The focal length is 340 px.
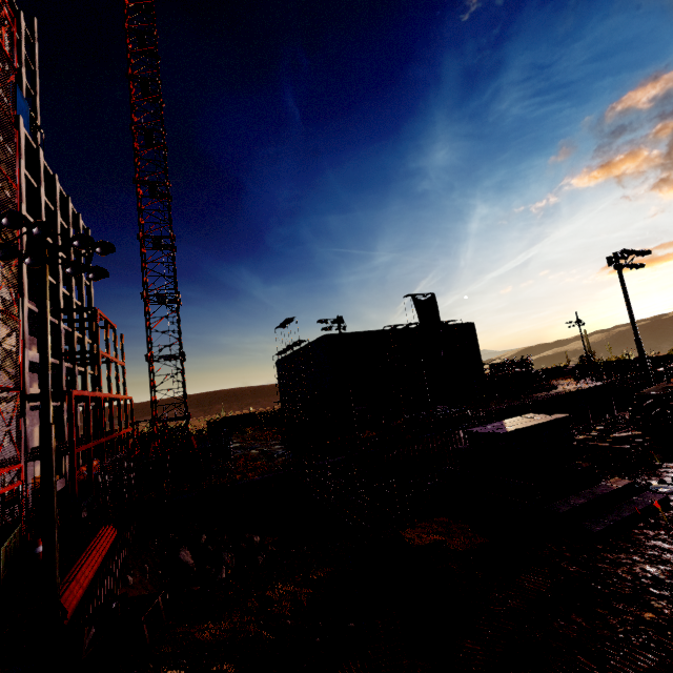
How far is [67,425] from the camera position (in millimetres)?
22875

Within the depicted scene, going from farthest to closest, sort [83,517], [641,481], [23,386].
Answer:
[23,386] > [83,517] > [641,481]

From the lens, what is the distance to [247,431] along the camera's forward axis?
5244 cm

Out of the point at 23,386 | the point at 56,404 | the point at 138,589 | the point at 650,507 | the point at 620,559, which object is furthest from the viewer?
the point at 56,404

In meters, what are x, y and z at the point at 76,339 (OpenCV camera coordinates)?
(-28.96, 0.29, 37.44)

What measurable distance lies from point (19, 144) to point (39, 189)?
4.30 metres

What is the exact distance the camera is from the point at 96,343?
102 ft

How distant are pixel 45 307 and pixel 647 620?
1661cm

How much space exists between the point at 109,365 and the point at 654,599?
134ft

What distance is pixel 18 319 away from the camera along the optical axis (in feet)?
62.5

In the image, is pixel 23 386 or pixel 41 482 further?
pixel 23 386

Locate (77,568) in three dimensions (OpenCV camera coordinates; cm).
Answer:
(-908, 812, 1178)

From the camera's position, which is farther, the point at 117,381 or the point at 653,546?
the point at 117,381

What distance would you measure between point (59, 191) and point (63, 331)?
55.6ft

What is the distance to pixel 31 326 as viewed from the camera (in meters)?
33.0

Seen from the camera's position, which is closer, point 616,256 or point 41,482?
point 41,482

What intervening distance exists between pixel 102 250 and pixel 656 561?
1828 centimetres

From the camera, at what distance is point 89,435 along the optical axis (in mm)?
26469

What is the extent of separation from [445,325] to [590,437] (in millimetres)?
32712

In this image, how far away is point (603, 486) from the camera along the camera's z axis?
1204 centimetres

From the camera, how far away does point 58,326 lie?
33.3 metres

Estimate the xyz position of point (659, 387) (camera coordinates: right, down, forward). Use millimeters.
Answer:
(15885, 2506, 16531)

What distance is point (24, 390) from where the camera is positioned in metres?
25.2
